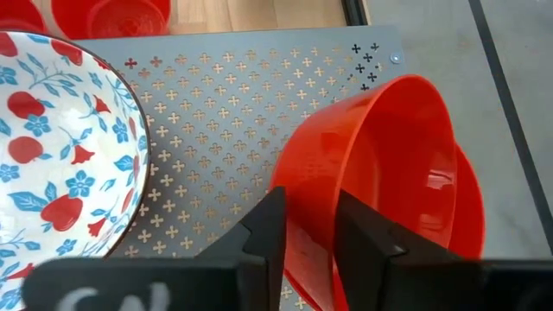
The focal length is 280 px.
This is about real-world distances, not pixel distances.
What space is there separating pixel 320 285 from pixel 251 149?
0.360 ft

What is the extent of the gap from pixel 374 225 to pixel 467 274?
35 millimetres

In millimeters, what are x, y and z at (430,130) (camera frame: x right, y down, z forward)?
(82, -14, 148)

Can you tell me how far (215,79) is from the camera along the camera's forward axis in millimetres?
190

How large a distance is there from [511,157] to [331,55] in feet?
5.403

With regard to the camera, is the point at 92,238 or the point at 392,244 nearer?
the point at 392,244

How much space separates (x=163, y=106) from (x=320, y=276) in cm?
14.6

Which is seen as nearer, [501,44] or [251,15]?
[251,15]

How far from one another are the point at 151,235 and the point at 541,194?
1837 mm

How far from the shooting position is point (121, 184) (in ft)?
0.506

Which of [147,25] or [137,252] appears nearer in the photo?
[137,252]

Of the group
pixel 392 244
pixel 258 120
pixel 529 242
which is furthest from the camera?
pixel 529 242

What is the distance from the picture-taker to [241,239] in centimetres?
6.5

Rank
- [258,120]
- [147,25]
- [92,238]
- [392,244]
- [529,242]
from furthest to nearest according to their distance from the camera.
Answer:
[529,242], [147,25], [258,120], [92,238], [392,244]

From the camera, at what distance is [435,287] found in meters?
0.044

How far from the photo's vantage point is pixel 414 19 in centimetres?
147.7

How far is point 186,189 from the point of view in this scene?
0.177 metres

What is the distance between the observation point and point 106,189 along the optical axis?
157 millimetres

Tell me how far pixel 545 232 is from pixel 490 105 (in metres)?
0.660

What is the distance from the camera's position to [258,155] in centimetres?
18.9

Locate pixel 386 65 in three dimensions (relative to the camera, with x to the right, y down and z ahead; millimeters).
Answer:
(84, -69, 209)

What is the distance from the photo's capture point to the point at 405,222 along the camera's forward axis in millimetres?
160

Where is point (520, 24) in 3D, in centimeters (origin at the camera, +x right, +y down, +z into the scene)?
(139.4, -75.0, 157.7)
